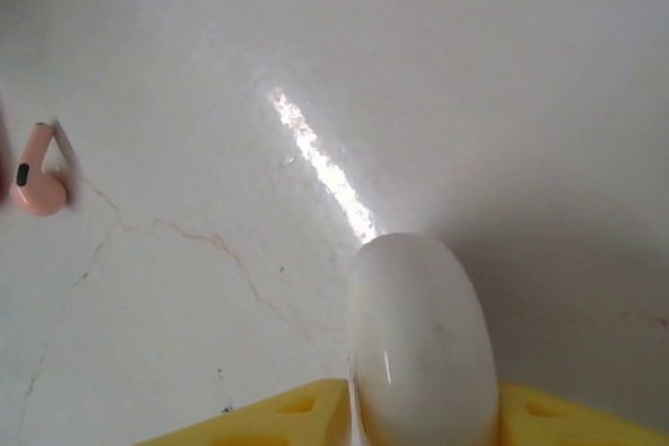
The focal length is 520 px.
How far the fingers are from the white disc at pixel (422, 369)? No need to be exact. 2 centimeters.
